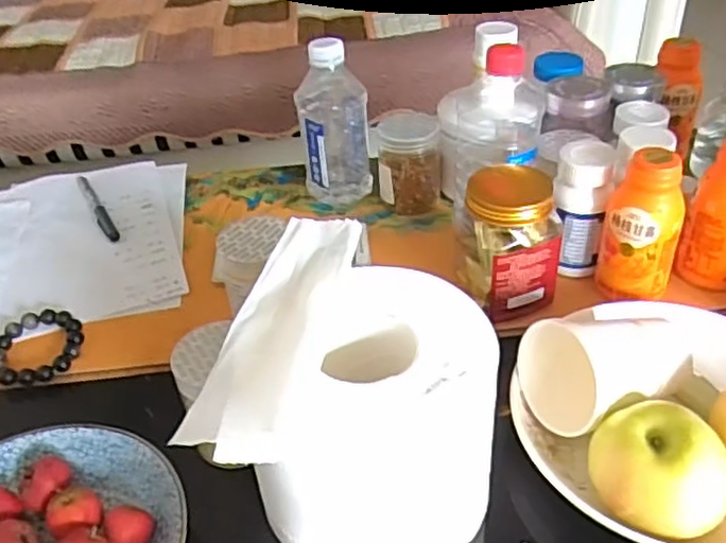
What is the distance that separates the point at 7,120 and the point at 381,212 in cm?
79.9

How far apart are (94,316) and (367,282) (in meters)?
0.282

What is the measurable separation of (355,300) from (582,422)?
15.9cm

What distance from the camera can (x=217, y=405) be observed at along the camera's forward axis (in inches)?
14.24

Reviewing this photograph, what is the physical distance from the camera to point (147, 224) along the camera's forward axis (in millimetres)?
687

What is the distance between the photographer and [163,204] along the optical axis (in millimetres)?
711

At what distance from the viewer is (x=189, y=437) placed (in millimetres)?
353

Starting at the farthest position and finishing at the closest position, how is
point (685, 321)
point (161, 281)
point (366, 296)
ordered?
point (161, 281) → point (685, 321) → point (366, 296)

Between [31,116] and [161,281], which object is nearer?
[161,281]

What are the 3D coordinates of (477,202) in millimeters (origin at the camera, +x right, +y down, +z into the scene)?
(84, -51, 527)

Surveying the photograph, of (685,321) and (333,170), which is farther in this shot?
(333,170)

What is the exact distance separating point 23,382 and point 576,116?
0.500 meters

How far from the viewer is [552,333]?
447mm

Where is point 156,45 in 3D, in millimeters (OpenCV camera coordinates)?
(-354, -389, 1224)

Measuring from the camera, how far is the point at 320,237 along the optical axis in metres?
0.458

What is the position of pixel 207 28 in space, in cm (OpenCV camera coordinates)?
(-27.7, -43.4, 126.9)

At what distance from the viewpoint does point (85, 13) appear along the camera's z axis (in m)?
1.372

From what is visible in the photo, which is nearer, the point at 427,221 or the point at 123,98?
the point at 427,221

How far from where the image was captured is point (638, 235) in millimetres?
520

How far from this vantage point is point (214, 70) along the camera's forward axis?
119.9cm

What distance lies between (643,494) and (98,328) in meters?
0.421

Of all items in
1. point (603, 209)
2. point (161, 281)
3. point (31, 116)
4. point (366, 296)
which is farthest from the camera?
point (31, 116)

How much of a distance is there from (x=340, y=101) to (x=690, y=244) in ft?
1.073
